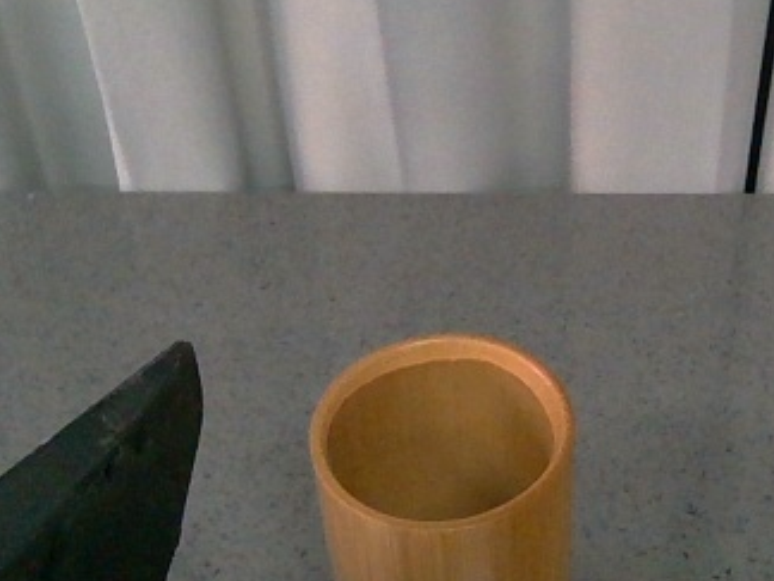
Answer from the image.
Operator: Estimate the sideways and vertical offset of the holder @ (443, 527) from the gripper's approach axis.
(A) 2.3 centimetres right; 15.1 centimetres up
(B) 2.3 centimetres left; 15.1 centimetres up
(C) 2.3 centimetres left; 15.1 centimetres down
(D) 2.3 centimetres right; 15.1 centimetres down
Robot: (C)
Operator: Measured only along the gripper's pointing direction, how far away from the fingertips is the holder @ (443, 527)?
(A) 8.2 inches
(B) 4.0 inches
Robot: (B)
